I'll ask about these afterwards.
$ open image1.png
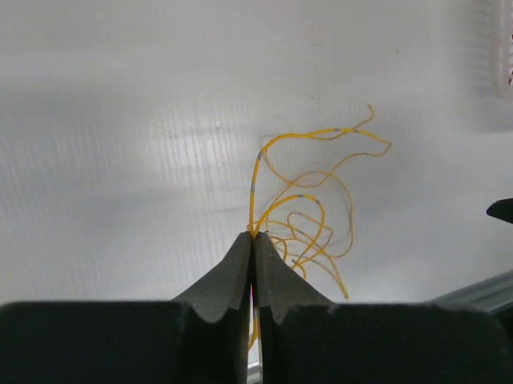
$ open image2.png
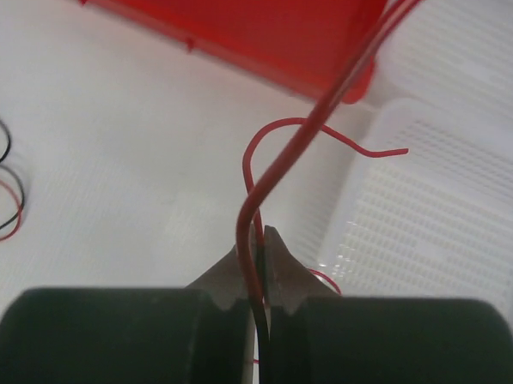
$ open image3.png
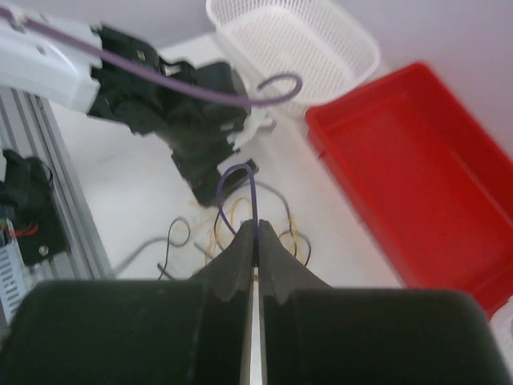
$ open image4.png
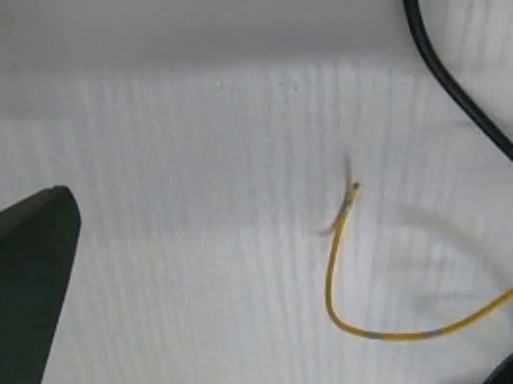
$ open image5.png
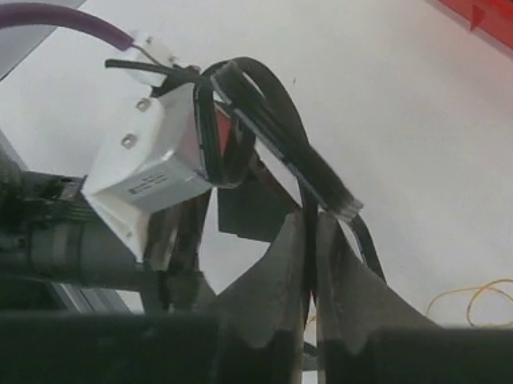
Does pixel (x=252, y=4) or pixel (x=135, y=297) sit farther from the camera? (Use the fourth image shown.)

Of the two, pixel (x=252, y=4) and pixel (x=135, y=297), the farther is pixel (x=135, y=297).

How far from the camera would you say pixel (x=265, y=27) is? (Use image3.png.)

Pixel (x=265, y=27) lies at roughly 714 mm from the camera.

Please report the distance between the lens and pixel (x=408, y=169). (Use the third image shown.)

The estimated depth of pixel (x=408, y=169) from the camera is 623 mm.

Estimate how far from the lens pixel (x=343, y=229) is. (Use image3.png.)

The estimated depth of pixel (x=343, y=229) from the camera is 568 mm.

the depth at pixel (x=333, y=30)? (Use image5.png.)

From where the picture was taken, pixel (x=333, y=30) is about 528 mm away.

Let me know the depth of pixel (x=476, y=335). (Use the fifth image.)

From where the picture was taken, pixel (x=476, y=335) is about 33 mm away.

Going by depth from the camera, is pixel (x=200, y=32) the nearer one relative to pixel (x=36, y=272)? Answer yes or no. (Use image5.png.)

No.

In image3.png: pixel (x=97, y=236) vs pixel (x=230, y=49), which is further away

From the camera's viewpoint, the farther of pixel (x=97, y=236) and pixel (x=230, y=49) is pixel (x=230, y=49).

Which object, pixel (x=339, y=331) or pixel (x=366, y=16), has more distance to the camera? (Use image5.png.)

Of pixel (x=339, y=331) and pixel (x=366, y=16), the more distant from the viewpoint is pixel (x=366, y=16).

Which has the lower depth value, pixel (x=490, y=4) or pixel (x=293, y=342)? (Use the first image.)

Checking pixel (x=490, y=4) against pixel (x=293, y=342), the one with less depth is pixel (x=293, y=342).

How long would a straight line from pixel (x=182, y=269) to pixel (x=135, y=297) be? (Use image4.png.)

distance from pixel (x=182, y=269) to pixel (x=135, y=297) is roughly 15 mm

